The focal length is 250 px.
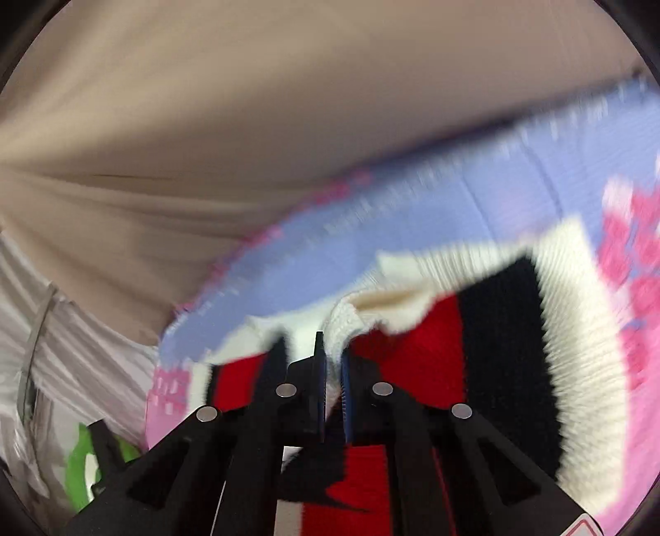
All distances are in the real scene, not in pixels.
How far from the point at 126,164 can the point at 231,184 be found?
178 millimetres

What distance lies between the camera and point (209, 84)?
0.175m

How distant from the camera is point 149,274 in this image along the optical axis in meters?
0.561

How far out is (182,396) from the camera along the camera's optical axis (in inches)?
15.79

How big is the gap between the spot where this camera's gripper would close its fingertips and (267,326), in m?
0.191

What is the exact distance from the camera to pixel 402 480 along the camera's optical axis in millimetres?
44

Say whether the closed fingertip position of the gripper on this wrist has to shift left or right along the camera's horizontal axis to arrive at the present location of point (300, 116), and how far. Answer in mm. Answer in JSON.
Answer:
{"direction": "left", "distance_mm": 36}

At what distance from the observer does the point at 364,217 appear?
288 mm

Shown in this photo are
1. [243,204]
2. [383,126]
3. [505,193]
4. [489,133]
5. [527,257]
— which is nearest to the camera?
[527,257]

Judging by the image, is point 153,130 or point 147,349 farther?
point 147,349

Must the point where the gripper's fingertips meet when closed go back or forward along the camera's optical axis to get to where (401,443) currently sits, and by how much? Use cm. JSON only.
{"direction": "back", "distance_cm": 7.3}

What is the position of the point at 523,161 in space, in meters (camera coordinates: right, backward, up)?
(0.172, -0.163, 0.102)

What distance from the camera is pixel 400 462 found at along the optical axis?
4.9cm

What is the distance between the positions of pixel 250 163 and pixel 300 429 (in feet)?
1.099

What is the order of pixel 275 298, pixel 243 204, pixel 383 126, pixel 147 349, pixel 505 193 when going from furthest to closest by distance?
pixel 147 349, pixel 243 204, pixel 275 298, pixel 383 126, pixel 505 193

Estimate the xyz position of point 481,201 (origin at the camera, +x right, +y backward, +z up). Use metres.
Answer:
(0.128, -0.186, 0.064)

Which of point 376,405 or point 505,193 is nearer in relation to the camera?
point 376,405

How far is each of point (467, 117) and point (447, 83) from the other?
0.208ft

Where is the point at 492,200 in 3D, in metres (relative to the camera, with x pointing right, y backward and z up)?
(0.135, -0.178, 0.063)

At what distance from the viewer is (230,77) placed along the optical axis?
0.173 metres

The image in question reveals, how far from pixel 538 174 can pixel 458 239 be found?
0.324ft

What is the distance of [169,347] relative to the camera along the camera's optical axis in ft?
1.923

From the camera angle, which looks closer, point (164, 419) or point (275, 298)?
point (275, 298)

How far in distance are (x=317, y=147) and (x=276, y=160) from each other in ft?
0.194

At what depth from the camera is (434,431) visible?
6.6 cm

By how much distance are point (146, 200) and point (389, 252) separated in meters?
0.436

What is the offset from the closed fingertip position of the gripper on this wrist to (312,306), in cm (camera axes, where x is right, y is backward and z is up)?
(-2.1, -14.1, 0.4)
